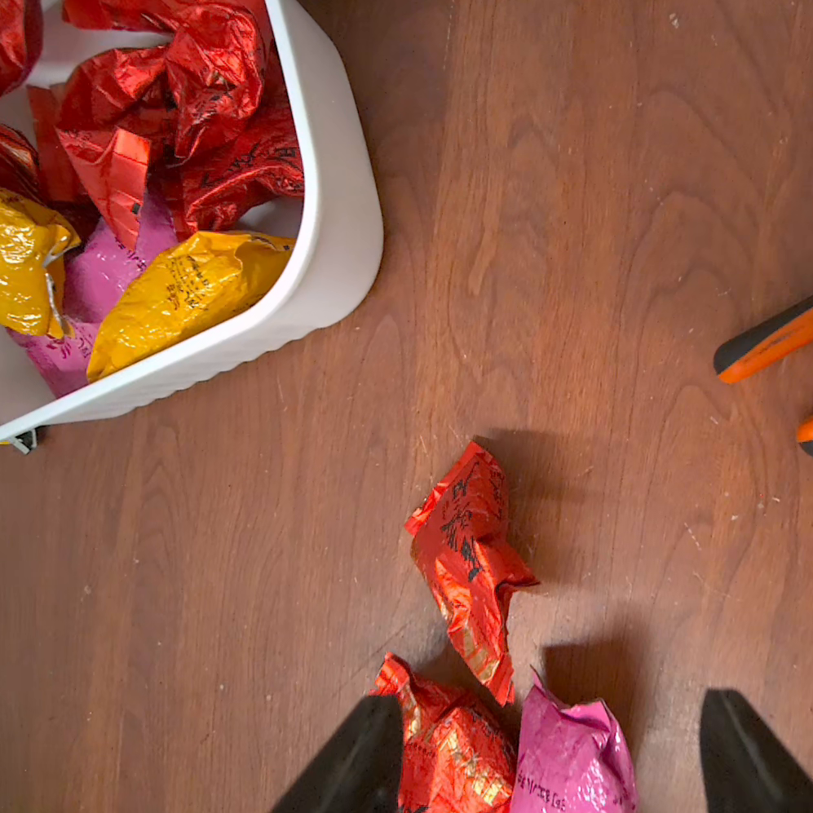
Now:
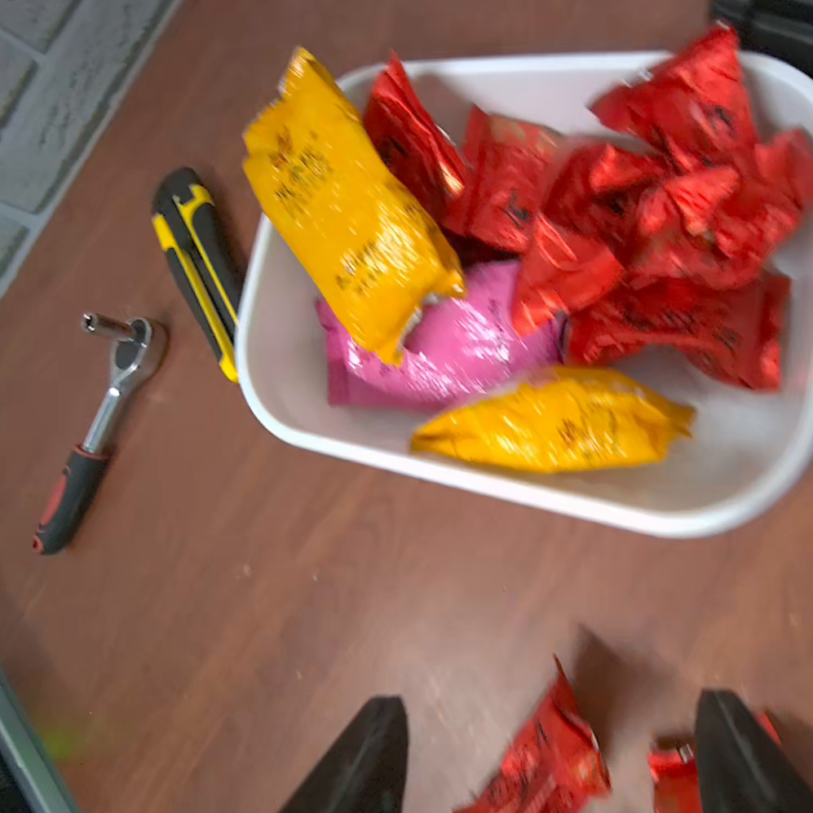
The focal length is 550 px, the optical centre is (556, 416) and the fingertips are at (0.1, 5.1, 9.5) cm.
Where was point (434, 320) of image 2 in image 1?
[84, 282]
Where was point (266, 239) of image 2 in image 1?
out of view
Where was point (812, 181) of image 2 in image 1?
out of view
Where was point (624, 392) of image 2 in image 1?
[196, 237]
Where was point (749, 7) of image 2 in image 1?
out of view
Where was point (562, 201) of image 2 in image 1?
[95, 114]
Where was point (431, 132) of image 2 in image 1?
out of view
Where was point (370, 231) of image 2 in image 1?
out of view
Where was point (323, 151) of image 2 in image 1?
out of view
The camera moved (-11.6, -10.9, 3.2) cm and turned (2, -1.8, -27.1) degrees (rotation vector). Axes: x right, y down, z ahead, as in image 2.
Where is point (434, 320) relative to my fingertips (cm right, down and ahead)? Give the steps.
In image 1: (84, 282)
Lens distortion: small
With the camera's turn undone = (84, 282) rotated by (-2, 1.8, 27.1) degrees = (222, 116)
Shift in x = 222 - 434 = -212 px
Pixels from centre = 222 - 556 = -334 px
Depth = (focal length * move right - pixels from centre * move ahead) / shift = (550 * (-11.6) - (-334) * 3.2) / (-212) = (-6380 - (-1068.8)) / (-212) = -5311.2 / (-212) = 25.1 cm
Right of the camera ≈ -5.6 cm
Down from the camera ≈ -4.1 cm
Offset = (right, down, depth) - fingertips = (-5.6, -4.1, 25.1) - (0.1, 5.1, 9.5) = (-5.7, -9.2, 15.6) cm
Between the fingers? no
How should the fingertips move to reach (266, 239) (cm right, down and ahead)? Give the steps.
In image 1: out of view, so can't triangulate
Estimated depth ≈ 25.3 cm
Right of the camera ≈ -13.3 cm
Down from the camera ≈ -7.6 cm
Offset = (right, down, depth) - fingertips = (-13.3, -7.6, 25.3) - (0.1, 5.1, 9.5) = (-13.4, -12.7, 15.8) cm
Between the fingers? no
